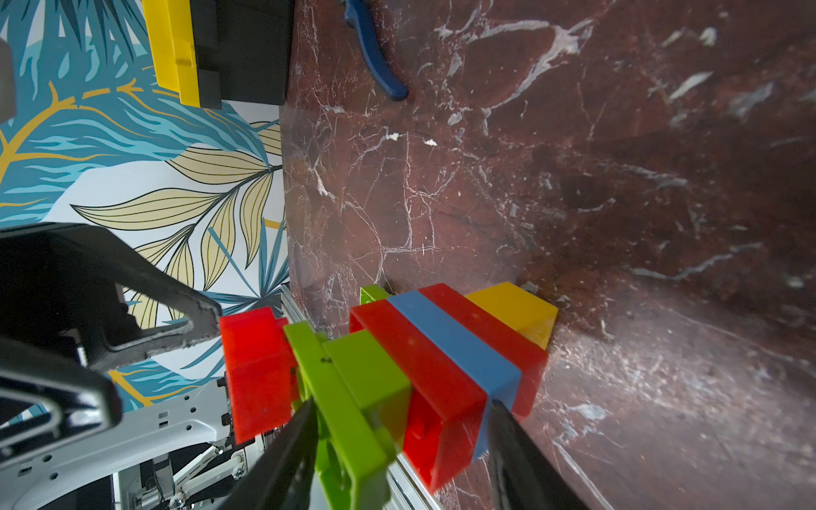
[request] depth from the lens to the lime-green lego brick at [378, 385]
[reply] Its depth is about 9.1 cm.
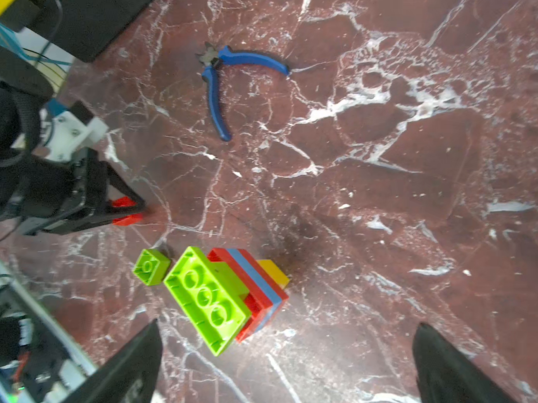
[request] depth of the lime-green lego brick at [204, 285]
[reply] Its depth is about 18.3 cm.
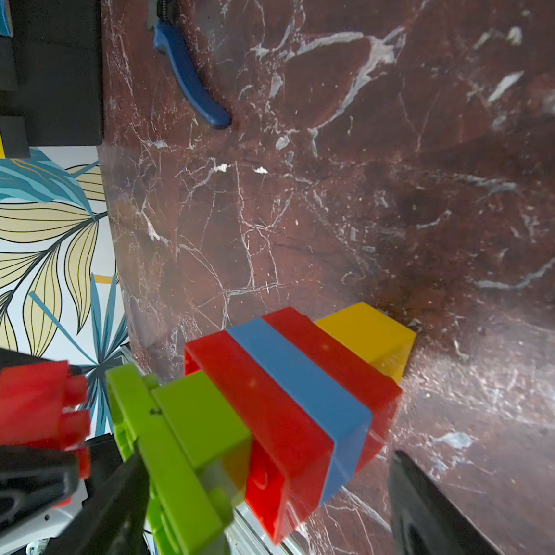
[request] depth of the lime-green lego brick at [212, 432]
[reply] Its depth is about 9.7 cm.
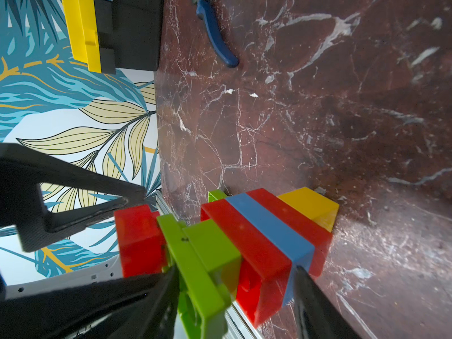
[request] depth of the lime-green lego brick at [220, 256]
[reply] Its depth is about 9.2 cm.
